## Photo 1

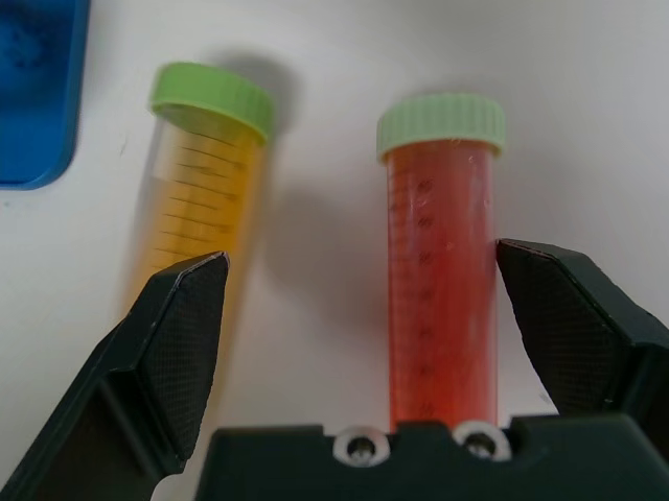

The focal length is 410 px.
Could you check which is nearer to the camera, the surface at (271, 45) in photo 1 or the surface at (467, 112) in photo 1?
The surface at (467, 112) in photo 1
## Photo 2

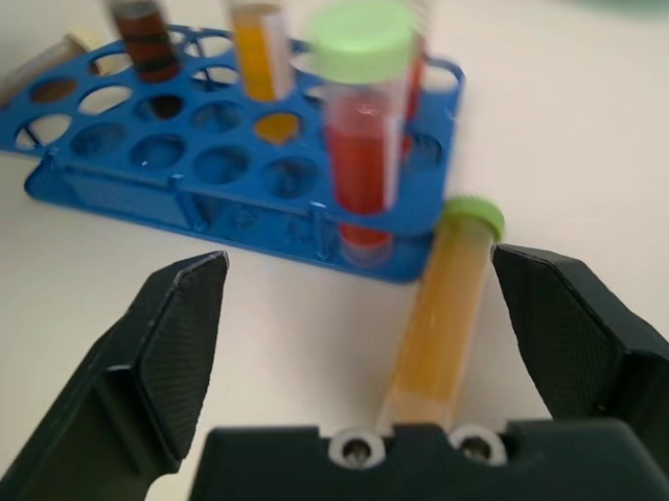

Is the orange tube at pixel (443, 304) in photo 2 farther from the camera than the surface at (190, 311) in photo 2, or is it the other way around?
The orange tube at pixel (443, 304) in photo 2
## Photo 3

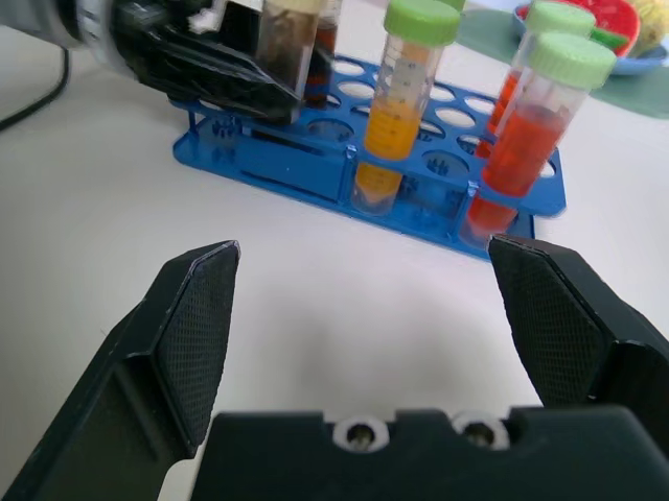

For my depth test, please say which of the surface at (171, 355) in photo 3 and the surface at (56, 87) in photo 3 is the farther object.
The surface at (56, 87) in photo 3
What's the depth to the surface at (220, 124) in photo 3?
27.4 centimeters
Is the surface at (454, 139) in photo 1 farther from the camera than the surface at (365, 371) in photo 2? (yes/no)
No
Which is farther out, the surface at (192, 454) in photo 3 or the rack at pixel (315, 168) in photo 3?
The rack at pixel (315, 168) in photo 3
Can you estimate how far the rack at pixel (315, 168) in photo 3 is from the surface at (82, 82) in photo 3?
20.6 centimeters
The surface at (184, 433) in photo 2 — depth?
7.3 centimeters
